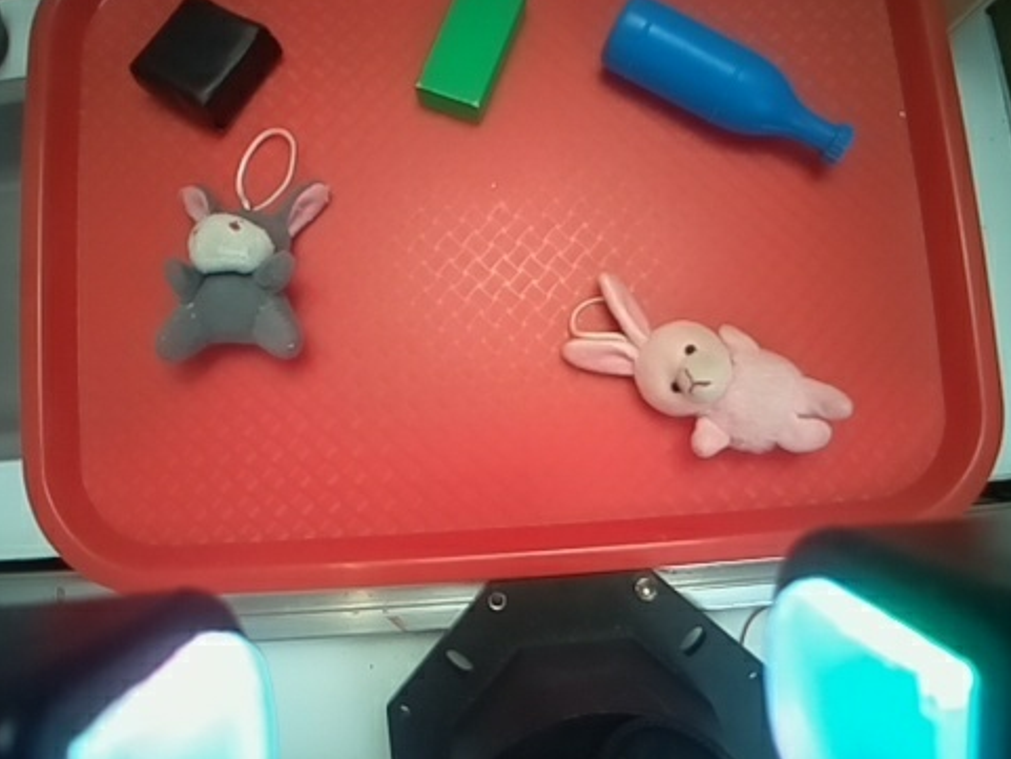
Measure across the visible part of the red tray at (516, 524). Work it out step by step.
True span ~ 42.0 cm
Edge pixels: (24, 262), (972, 200)
Apparent span = sqrt((972 - 24)**2 + (262 - 200)**2) = 950 px
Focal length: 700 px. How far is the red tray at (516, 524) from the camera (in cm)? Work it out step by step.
Distance = focal length * true span / apparent span = 700 * 42.0 / 950 = 30.9 cm
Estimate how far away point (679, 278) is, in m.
0.307
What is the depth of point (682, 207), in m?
0.310
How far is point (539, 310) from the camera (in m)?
0.306
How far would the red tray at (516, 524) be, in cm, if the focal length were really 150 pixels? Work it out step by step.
Distance = focal length * true span / apparent span = 150 * 42.0 / 950 = 6.6 cm
